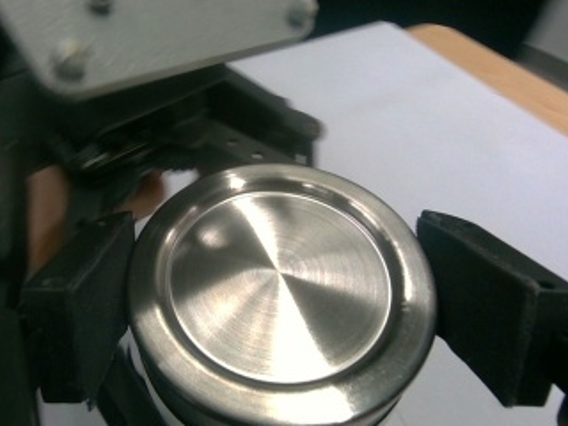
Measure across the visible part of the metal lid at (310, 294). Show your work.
Physical span ≈ 6.2 cm
Edges: (130, 294), (433, 294)
Apparent span = 433 - 130 = 303 px
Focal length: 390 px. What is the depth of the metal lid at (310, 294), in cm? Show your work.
Distance from the camera = focal length * physical span / apparent span = 390 * 6.2 / 303 = 8.0 cm
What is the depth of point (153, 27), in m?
0.076
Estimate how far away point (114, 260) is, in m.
0.078
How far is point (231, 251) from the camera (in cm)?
8.3
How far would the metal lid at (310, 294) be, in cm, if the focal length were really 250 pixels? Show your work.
Distance from the camera = focal length * physical span / apparent span = 250 * 6.2 / 303 = 5.1 cm
